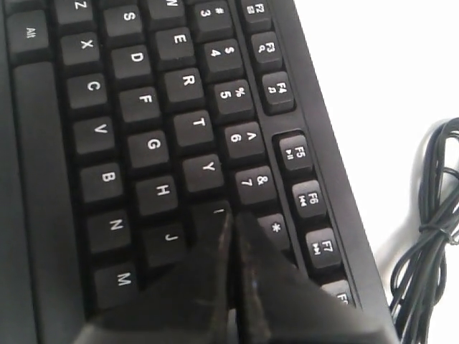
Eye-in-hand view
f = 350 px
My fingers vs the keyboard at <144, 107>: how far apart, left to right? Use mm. 35 mm left, roughly.
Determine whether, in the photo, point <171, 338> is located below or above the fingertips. In the photo, point <171, 338> is below the fingertips.
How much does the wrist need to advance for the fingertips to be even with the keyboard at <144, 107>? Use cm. The keyboard at <144, 107>: 3.9 cm.
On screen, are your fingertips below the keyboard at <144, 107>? Yes.
